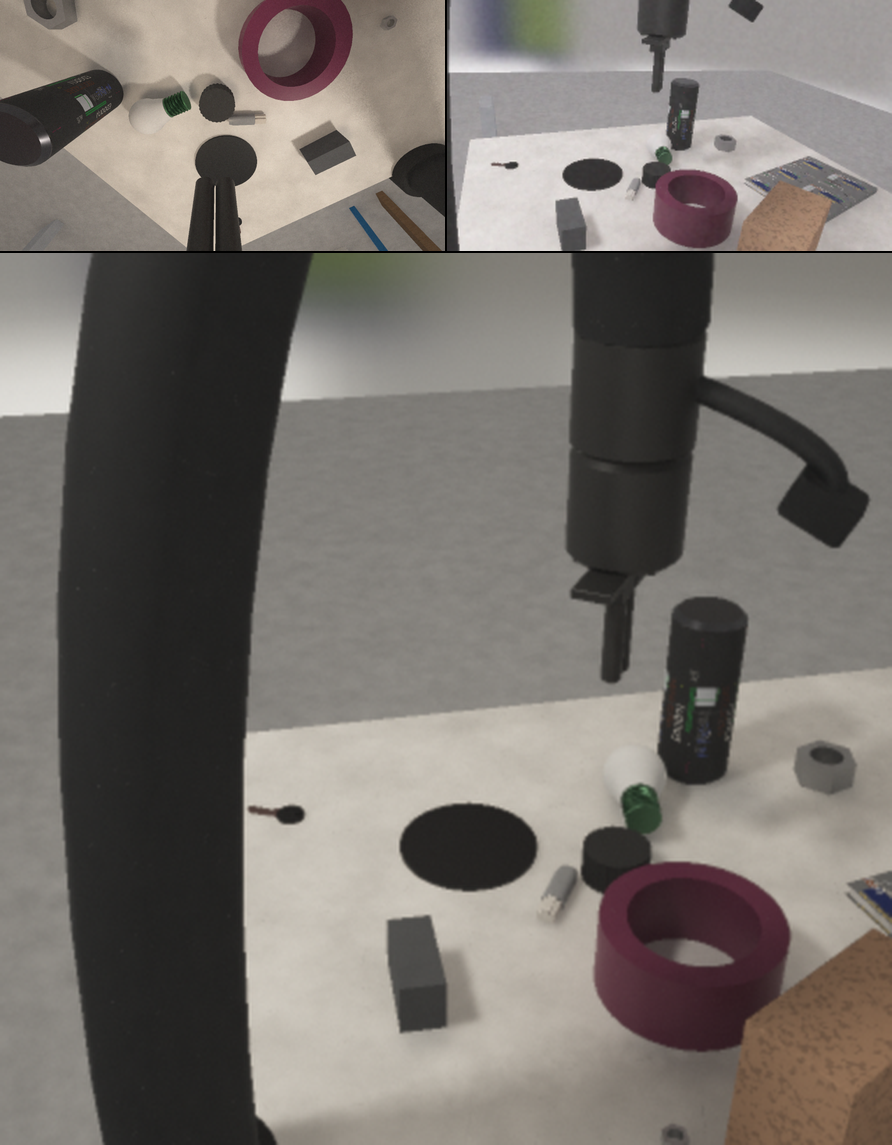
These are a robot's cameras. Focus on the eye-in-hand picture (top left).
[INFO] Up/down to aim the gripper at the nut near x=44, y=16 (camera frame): Up.
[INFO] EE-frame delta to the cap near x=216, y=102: 0.1cm to the right, 1.5cm up, 12.7cm forward.
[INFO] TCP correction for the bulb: 6.9cm to the left, 0.8cm up.
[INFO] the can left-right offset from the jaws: 12.4cm to the left.
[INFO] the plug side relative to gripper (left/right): Right.
